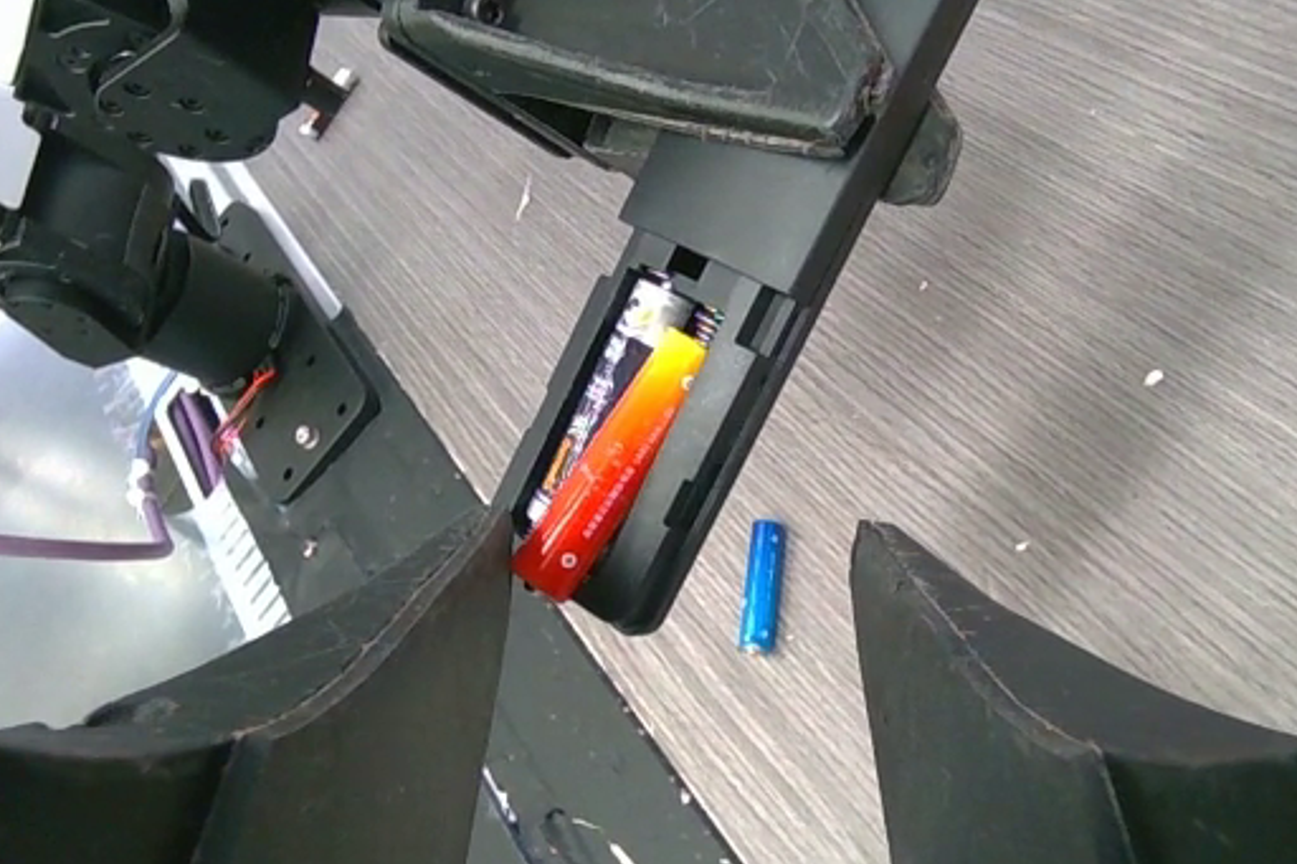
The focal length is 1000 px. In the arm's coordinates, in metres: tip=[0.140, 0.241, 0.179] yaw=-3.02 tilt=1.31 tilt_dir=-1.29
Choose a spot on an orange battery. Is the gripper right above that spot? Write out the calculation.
Orange battery: at (583, 518)
Going straight down, the gripper lands at: (679, 537)
Error right in the image ≈ -0.007 m
Error up in the image ≈ 0.000 m
Image right, in the arm's axes = (cos(yaw), sin(yaw)) = (cos(-3.02), sin(-3.02)) = (-0.993, -0.121)
Image up, in the arm's axes = (-sin(yaw), cos(yaw)) = (0.121, -0.993)
Move = error right × image right + error up × image up = -0.007 × (-0.993, -0.121) + 0.000 × (0.121, -0.993) = (0.007, 0.001) m
Goal = tip + move = (0.140, 0.241) + (0.007, 0.001) = (0.147, 0.242) m
Distance to move = √(0.007² + 0.001²) = 0.007 m
Lined up (within 0.02 m)? 0.007 < 0.02, so yes
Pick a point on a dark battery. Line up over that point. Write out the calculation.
Dark battery: at (652, 310)
Going straight down, the gripper lands at: (679, 537)
Error right in the image ≈ 0.003 m
Error up in the image ≈ 0.031 m
Image right, in the arm's axes = (cos(yaw), sin(yaw)) = (cos(-3.02), sin(-3.02)) = (-0.993, -0.121)
Image up, in the arm's axes = (-sin(yaw), cos(yaw)) = (0.121, -0.993)
Move = error right × image right + error up × image up = 0.003 × (-0.993, -0.121) + 0.031 × (0.121, -0.993) = (0.001, -0.031) m
Goal = tip + move = (0.140, 0.241) + (0.001, -0.031) = (0.141, 0.210) m
Distance to move = √(0.001² + (-0.031)²) = 0.031 m
Lined up to begin with (within 0.02 m)? 0.031 ≥ 0.02, so no
